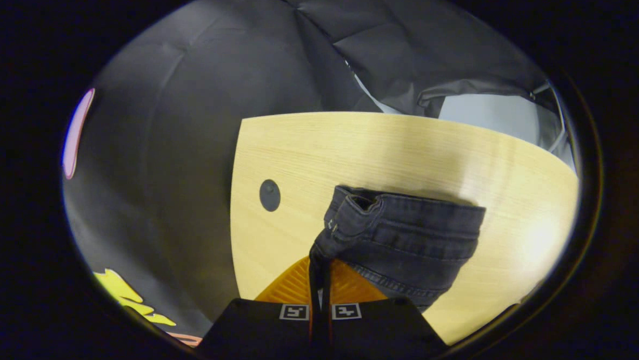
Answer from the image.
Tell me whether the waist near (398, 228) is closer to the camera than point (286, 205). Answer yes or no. Yes
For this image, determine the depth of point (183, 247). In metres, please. 0.247 m
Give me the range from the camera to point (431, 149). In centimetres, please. 14.4 cm
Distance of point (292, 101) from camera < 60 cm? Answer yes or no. Yes
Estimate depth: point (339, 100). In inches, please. 20.2 in
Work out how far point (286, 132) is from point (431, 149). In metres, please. 0.204 m
